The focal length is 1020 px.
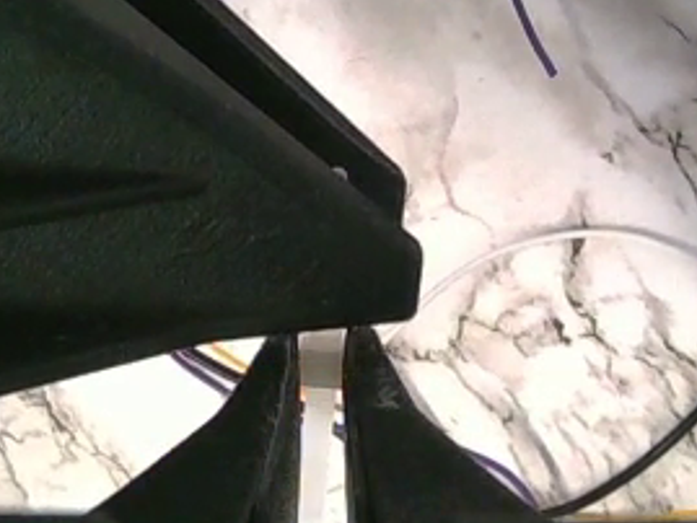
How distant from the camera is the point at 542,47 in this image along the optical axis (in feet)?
0.761

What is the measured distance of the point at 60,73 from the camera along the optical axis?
0.107m

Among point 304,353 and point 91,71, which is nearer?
point 91,71

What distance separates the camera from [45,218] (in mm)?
114

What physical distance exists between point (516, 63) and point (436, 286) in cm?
5.5

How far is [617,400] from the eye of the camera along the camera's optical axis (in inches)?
9.10

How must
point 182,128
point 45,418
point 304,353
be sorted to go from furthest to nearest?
1. point 45,418
2. point 304,353
3. point 182,128

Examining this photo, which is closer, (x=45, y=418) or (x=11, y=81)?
(x=11, y=81)

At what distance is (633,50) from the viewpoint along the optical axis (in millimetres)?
226

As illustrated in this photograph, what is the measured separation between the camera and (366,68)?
0.802ft

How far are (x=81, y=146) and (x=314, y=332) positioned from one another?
4.2 centimetres

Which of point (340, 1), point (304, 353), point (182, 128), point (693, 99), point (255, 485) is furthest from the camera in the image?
point (340, 1)

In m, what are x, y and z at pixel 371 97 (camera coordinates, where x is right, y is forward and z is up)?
(0.006, 0.245, 0.040)

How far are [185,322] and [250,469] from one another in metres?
0.041

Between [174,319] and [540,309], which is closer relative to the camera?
[174,319]

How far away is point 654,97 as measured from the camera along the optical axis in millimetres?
225

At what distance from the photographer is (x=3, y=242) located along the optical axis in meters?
0.119

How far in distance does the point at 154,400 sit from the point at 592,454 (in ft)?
0.366

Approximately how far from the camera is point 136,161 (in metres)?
0.115

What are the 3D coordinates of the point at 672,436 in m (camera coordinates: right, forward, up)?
(0.072, 0.226, -0.039)

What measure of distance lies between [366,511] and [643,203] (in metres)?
0.160

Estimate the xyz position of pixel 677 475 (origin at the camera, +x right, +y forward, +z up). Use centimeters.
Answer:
(7.3, 22.8, -4.8)
